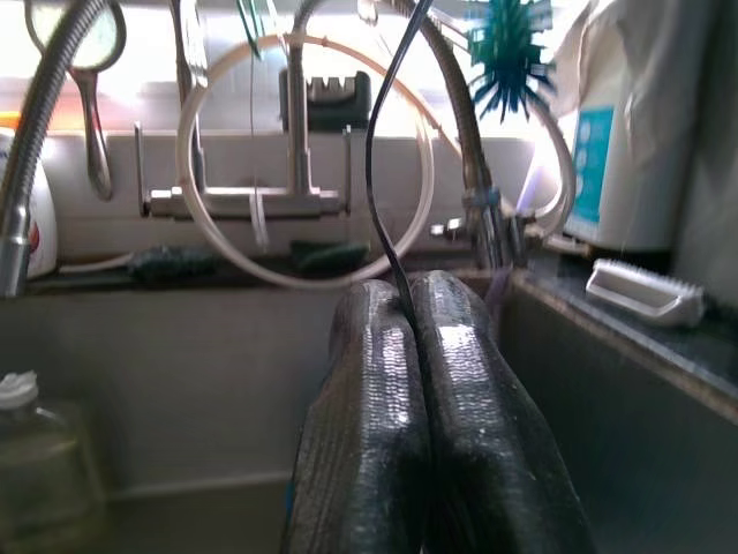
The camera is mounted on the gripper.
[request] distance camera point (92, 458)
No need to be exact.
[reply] Depth: 40 centimeters.
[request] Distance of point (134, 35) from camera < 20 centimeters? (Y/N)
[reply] N
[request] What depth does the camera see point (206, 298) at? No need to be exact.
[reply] I'd estimate 41 centimeters.
